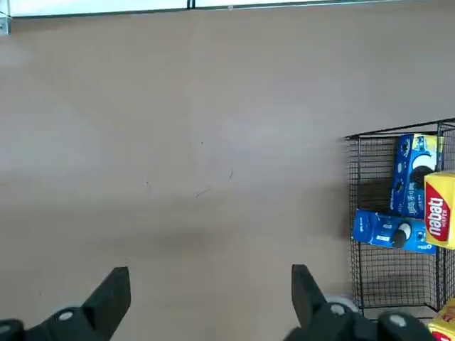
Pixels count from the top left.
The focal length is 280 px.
- How much lateral travel brings the tool tip in line with the smaller yellow box near (441, 326)? A rough figure will do.
- right 0.29 metres
- For alignment with the smaller yellow box near (441, 326), how much vertical motion in the tool frame does the gripper need? A rough figure will do.
- down 0.17 metres
- what's the forward distance to the smaller yellow box near (441, 326) from the fingertips along the tool axis
A rough figure will do.
- roughly 0.19 metres
